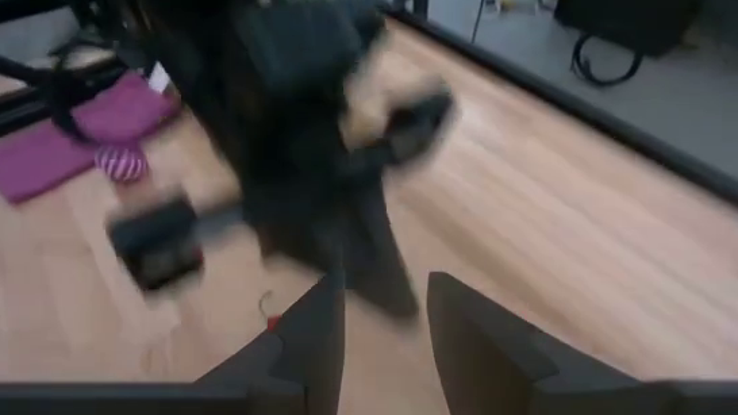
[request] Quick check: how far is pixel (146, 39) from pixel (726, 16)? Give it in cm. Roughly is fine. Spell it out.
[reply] Three hundred nineteen centimetres.
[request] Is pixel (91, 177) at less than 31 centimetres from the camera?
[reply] No.
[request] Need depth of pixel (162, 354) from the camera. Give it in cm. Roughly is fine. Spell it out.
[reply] Thirty-eight centimetres.
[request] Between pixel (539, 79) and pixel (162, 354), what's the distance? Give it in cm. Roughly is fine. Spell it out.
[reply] Fifty-eight centimetres.
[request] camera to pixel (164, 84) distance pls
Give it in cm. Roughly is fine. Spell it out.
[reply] Sixty-one centimetres.
